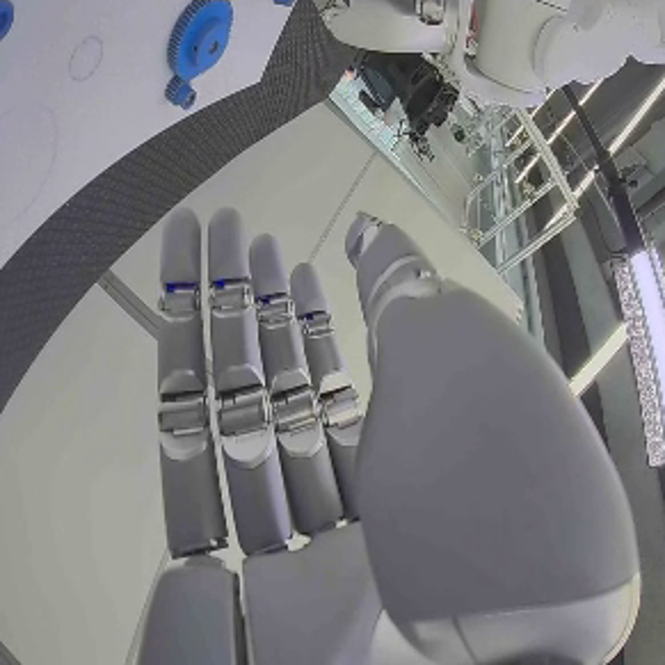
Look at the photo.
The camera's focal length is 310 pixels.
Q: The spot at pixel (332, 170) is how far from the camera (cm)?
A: Looks like 129.0 centimetres.
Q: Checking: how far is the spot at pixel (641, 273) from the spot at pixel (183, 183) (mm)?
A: ~862 millimetres
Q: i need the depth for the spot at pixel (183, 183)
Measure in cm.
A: Roughly 40.0 centimetres.
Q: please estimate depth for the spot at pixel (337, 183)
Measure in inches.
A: Roughly 51.1 inches.
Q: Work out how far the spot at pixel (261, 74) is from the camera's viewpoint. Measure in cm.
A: Around 36.5 centimetres.
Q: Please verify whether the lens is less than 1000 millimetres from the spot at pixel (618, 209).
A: yes
